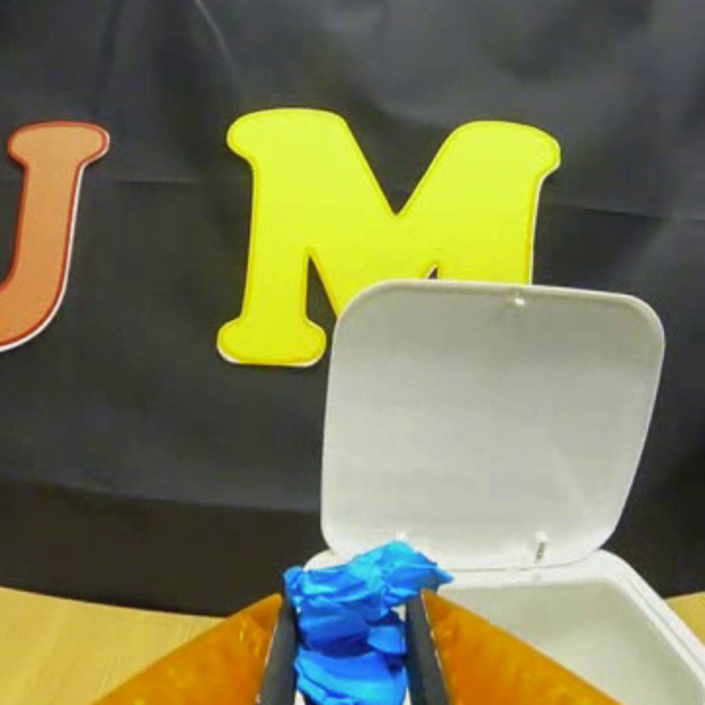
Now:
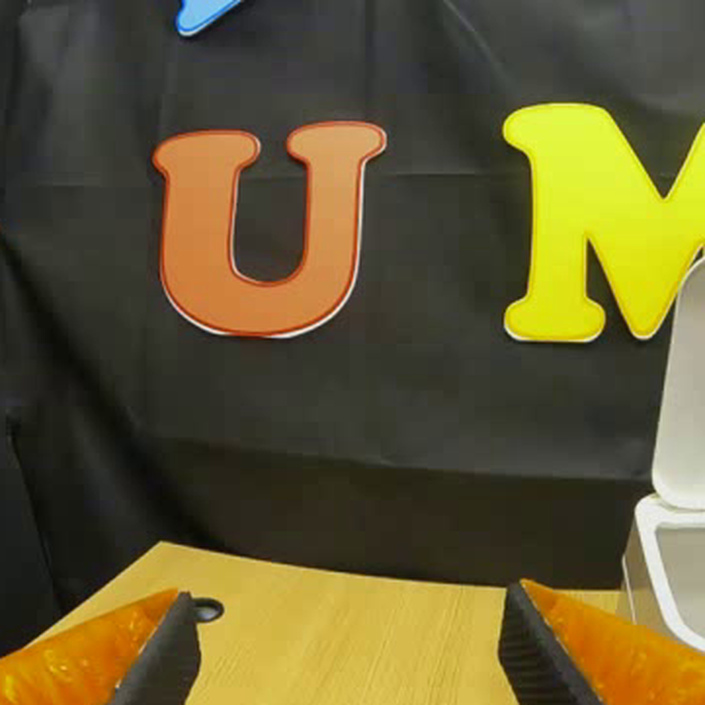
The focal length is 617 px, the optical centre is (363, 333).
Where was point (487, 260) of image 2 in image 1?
[205, 276]
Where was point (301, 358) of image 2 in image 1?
[10, 375]
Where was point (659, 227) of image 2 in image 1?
[388, 245]
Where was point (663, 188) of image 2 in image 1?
[396, 203]
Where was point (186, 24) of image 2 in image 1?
out of view
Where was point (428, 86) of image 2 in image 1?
[160, 86]
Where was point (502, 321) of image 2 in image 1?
[216, 341]
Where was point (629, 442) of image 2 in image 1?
hidden
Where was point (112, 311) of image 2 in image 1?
out of view
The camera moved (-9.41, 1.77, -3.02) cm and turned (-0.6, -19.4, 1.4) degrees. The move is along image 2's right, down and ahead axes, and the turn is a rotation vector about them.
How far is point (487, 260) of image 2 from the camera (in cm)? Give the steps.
Same point in image 1: (205, 276)
Lens distortion: too large to triangulate
Estimated depth ≈ 65.7 cm
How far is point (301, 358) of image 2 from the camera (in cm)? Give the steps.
Same point in image 1: (10, 375)
Lens distortion: too large to triangulate
Estimated depth ≈ 70.9 cm
